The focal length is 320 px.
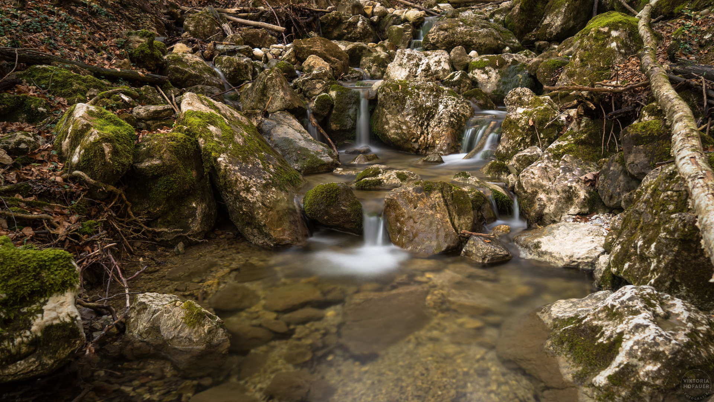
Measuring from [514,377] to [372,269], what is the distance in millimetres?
2238

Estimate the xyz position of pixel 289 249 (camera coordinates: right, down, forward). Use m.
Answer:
(-1.04, 0.75, 4.97)

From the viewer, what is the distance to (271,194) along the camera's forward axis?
507cm

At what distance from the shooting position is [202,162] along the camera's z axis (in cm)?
503

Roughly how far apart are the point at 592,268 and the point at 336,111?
738 cm

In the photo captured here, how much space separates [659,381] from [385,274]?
2831 mm

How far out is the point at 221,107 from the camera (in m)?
6.01

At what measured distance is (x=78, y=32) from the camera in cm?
808

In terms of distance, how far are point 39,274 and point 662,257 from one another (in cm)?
517

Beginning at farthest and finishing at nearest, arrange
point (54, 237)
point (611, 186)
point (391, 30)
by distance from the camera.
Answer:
point (391, 30) → point (611, 186) → point (54, 237)

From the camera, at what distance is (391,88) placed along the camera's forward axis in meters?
9.17

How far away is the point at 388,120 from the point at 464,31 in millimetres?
6586

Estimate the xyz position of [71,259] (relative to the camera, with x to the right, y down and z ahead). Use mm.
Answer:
(-2306, 476, 2609)

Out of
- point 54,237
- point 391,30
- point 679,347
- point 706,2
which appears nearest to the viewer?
point 679,347

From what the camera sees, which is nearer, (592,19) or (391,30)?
(592,19)

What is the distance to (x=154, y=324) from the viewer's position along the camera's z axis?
287 cm

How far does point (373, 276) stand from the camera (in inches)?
174

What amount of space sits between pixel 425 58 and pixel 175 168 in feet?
30.9

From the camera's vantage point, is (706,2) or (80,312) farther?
(706,2)

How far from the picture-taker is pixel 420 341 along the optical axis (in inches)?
126

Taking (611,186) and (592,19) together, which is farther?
(592,19)

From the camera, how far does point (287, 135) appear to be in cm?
782

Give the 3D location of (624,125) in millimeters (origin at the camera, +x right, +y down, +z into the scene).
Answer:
(4468, -1250, 5387)
